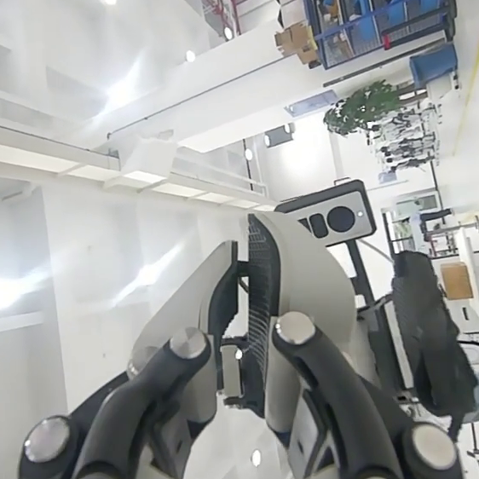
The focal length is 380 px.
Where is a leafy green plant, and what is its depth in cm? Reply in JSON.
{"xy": [372, 102], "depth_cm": 553.1}
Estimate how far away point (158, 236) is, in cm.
631.3
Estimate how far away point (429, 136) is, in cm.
613.4
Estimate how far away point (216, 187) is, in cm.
674.4
